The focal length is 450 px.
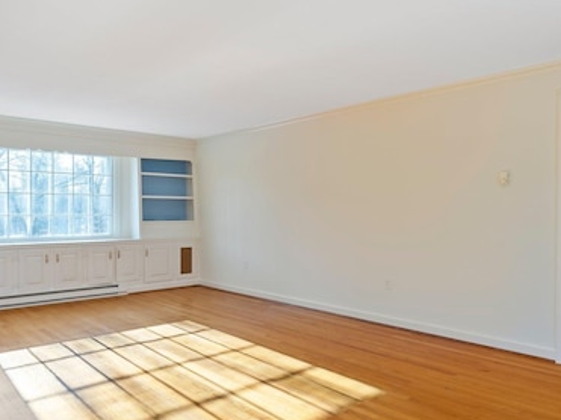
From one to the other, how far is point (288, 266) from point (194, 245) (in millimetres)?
2345

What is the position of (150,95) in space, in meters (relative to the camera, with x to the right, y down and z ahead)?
(-1.30, -1.17, 4.91)

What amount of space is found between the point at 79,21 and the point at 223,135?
4.24m

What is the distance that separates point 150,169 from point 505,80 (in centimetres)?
563

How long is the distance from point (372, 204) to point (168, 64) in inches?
96.9

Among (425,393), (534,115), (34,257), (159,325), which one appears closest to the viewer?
(425,393)

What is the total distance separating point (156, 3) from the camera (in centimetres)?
271

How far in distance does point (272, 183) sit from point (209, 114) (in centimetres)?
125

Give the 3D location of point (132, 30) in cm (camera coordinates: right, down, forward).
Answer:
(-94, -117, 314)

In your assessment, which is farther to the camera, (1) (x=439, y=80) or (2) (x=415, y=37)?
(1) (x=439, y=80)

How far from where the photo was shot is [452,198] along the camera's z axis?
161 inches

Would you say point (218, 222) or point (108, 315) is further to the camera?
point (218, 222)

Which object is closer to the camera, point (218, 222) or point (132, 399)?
point (132, 399)

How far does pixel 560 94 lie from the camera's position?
3.34 metres

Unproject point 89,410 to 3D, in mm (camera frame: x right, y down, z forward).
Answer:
(-1183, 1276, 3055)

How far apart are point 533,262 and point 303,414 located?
7.44ft

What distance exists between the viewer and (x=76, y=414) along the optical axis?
9.85ft

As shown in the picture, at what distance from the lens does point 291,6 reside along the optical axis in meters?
2.63

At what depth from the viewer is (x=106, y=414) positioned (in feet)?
9.74

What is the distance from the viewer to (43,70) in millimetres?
4109

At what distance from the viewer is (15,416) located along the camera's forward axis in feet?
9.93

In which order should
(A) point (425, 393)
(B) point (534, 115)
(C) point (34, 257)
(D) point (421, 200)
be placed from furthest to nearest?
(C) point (34, 257) → (D) point (421, 200) → (B) point (534, 115) → (A) point (425, 393)

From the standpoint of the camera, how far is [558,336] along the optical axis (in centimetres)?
332
